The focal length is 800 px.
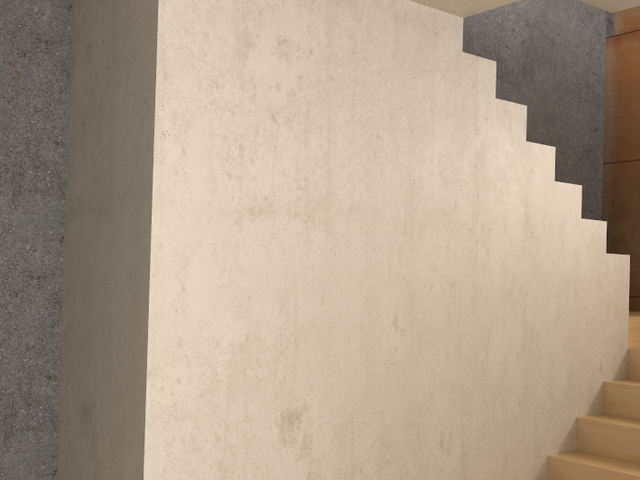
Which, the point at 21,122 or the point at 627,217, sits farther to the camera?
the point at 627,217

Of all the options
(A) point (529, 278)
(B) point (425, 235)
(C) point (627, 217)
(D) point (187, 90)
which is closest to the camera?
(D) point (187, 90)

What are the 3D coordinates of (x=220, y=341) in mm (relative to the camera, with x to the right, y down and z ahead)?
(-369, 378, 2951)

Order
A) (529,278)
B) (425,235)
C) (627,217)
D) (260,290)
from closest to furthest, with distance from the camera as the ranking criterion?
(260,290) → (425,235) → (529,278) → (627,217)

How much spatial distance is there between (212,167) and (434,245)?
1.23 meters

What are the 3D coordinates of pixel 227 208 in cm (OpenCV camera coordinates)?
(-34, -12, 298)

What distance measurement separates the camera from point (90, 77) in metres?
3.25

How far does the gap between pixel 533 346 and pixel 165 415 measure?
2127mm

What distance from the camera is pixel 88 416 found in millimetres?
3122

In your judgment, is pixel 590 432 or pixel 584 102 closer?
pixel 590 432

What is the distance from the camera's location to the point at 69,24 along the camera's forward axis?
3436 mm

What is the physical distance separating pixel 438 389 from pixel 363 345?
522 millimetres

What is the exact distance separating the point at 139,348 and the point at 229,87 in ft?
3.35

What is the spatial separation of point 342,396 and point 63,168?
60.5 inches

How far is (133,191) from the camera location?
2.90 meters

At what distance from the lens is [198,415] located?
2.88 metres

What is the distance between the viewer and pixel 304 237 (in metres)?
3.21

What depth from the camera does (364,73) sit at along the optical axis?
11.3 feet

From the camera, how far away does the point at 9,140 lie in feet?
10.7

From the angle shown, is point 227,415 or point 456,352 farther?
point 456,352

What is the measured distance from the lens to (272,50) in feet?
10.3

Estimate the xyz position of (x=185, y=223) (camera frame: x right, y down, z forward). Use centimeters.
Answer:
(-48, -6, 287)

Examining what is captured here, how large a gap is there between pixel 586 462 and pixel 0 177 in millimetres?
3120
